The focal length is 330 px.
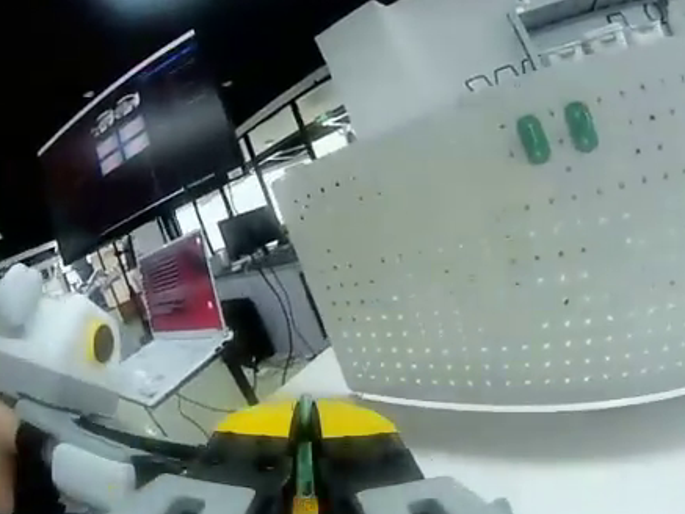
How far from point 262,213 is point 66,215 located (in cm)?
251.7

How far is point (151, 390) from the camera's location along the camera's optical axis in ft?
1.72

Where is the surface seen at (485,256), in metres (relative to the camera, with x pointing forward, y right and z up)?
(0.324, 0.149, 0.000)

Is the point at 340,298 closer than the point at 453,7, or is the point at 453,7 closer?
the point at 340,298

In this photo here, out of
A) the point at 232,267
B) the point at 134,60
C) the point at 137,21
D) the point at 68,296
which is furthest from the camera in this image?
the point at 232,267

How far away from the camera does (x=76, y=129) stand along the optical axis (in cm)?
58.6

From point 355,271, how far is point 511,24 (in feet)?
8.94

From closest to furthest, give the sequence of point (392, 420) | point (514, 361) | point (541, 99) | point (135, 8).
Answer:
point (541, 99), point (514, 361), point (392, 420), point (135, 8)

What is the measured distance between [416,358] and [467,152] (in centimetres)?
26.8

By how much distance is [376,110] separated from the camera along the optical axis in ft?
8.91

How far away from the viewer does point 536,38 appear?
175.0 centimetres

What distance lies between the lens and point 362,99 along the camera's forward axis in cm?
273.9

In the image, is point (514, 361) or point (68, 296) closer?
point (68, 296)

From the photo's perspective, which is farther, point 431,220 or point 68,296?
point 431,220

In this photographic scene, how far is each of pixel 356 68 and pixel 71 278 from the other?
18.106ft

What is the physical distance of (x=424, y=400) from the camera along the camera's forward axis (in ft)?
1.46

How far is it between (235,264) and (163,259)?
7.492 ft

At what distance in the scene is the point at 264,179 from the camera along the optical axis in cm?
479.8

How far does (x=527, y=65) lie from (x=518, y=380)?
2.64 m

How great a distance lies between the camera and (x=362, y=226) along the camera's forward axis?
1.312ft

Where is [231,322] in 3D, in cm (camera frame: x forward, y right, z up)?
(255.4, -89.2, -53.7)

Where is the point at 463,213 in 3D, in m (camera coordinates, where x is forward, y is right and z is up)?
(0.322, 0.124, 0.043)

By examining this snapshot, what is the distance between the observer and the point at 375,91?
2657mm
